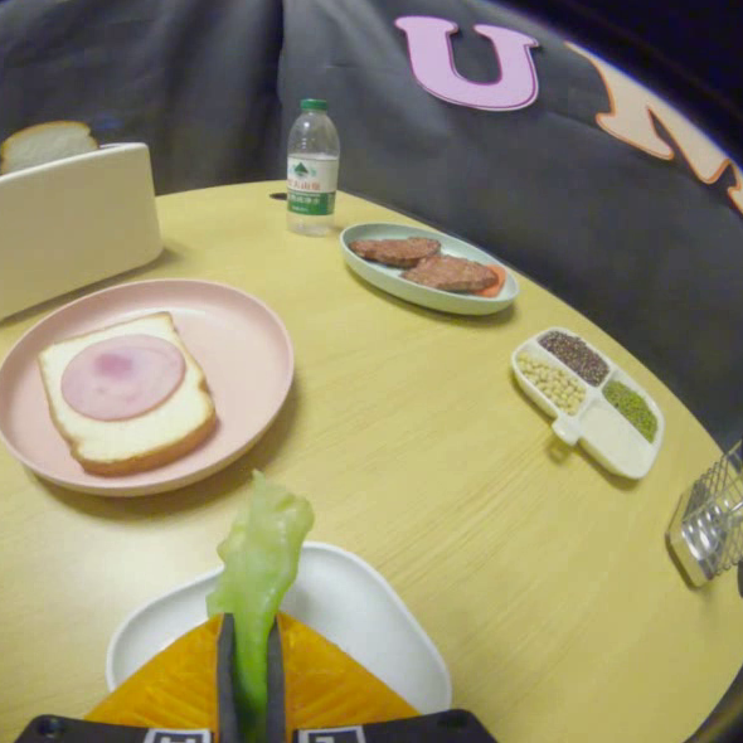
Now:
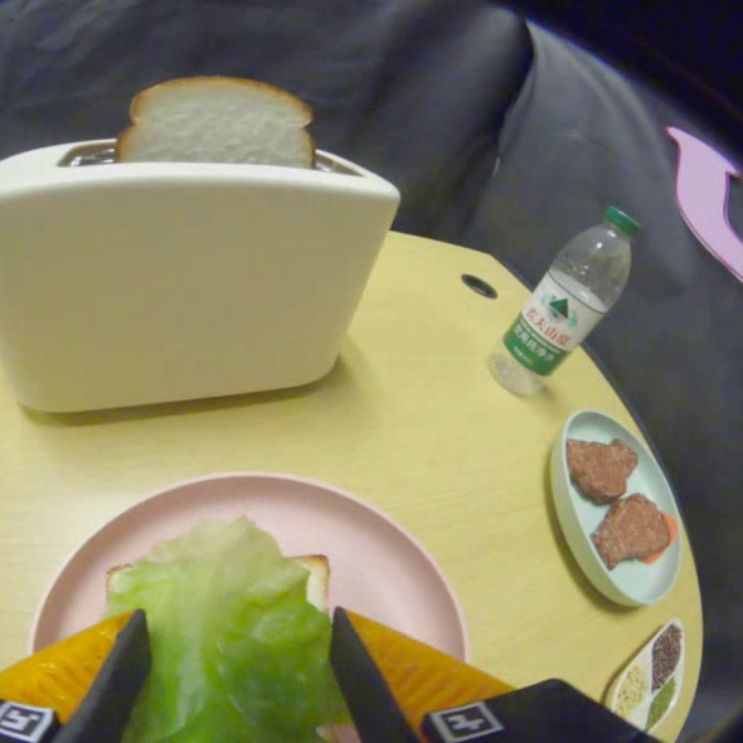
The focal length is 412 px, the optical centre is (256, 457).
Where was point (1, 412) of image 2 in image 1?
out of view
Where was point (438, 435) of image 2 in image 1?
[249, 265]
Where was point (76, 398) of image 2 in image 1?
[12, 305]
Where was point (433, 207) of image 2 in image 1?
[245, 164]
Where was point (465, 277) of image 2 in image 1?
[272, 195]
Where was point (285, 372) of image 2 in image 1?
[128, 257]
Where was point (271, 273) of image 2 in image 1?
[91, 201]
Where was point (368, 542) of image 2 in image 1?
[195, 302]
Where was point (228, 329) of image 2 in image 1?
[82, 236]
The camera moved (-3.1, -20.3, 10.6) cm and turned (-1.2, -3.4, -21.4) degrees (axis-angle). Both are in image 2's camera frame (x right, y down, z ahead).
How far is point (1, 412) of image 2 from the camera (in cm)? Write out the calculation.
In image 1: out of view, so can't triangulate
Depth by eye ≈ 23.4 cm
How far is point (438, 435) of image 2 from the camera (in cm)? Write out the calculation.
In image 1: (249, 265)
Lens distortion: too large to triangulate
Depth by eye ≈ 27.8 cm
